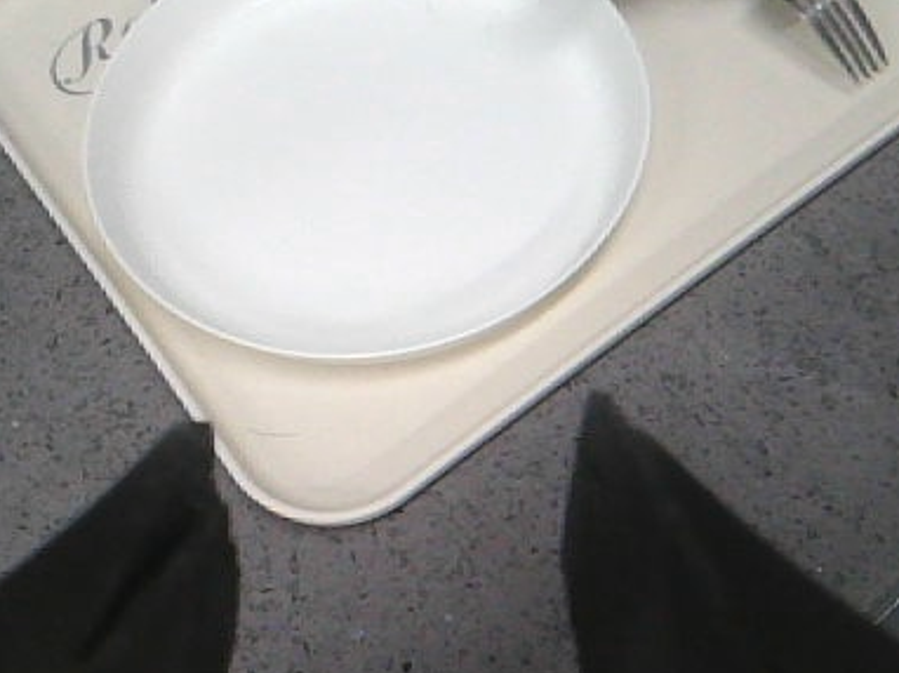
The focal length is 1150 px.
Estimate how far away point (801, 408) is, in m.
0.323
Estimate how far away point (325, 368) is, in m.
0.343
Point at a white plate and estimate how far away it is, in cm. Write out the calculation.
Location: (368, 132)
Edge pixels: (88, 136), (648, 136)
Size in the image = 648 − 88 = 560 px
Real size ≈ 18.2 cm
Distance = focal length × real size ÷ size in the image = 1150 × 18.2 ÷ 560 = 37.4 cm
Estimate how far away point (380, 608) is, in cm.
30.4
